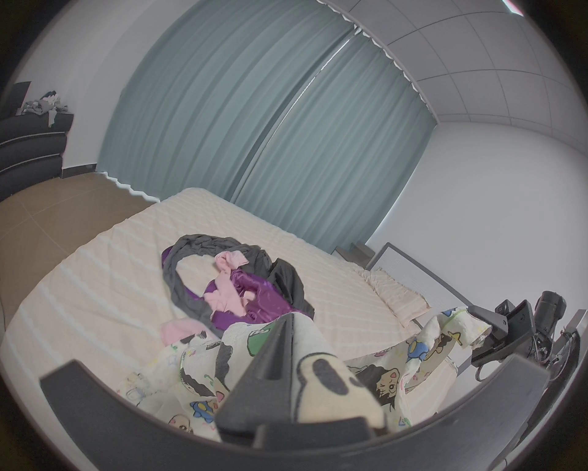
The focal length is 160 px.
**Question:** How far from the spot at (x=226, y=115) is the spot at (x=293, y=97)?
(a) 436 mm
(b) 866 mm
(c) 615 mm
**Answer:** c

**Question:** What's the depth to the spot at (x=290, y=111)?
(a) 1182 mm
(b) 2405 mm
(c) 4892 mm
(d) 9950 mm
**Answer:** a

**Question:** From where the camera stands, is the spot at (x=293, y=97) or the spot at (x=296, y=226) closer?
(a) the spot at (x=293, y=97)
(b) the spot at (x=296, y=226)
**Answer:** a

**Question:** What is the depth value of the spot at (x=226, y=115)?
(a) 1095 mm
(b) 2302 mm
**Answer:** a

